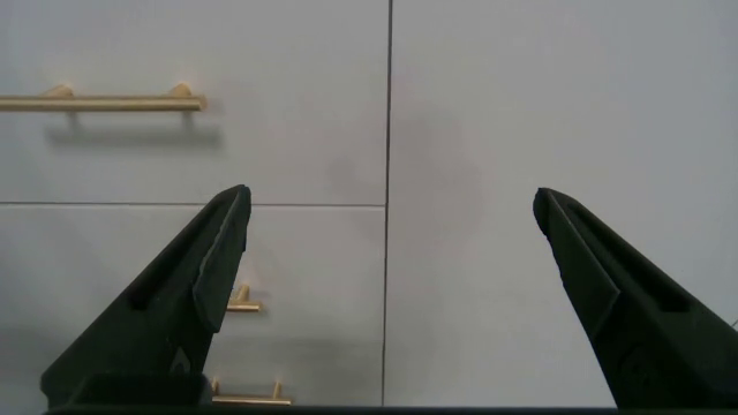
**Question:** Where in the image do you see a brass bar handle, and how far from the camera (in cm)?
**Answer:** (104, 104), 24.2 cm

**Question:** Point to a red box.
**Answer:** Not in the image

